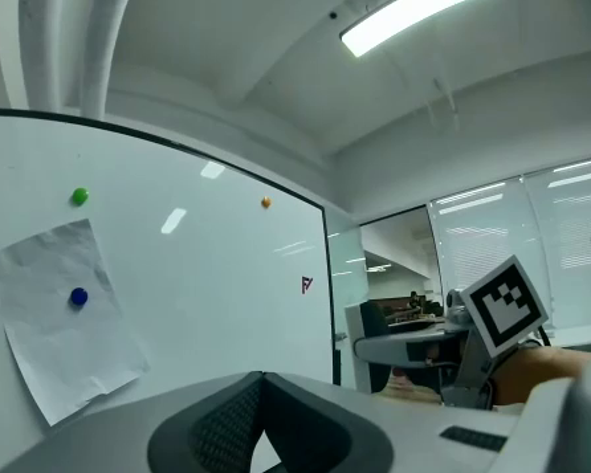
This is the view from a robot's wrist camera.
(1) Hey, which is nearer the camera, point 109,259 or point 268,163?
Solution: Point 109,259
(2) What distance separates point 137,105 from the camera? Report lengths in feet.
Solution: Approximately 3.9 ft
(3) distance from camera to point 427,141? Report lengths in feet.
Solution: Approximately 7.6 ft
(4) Which is at a greater distance from the camera, point 384,105 or point 190,366?
Solution: Point 384,105
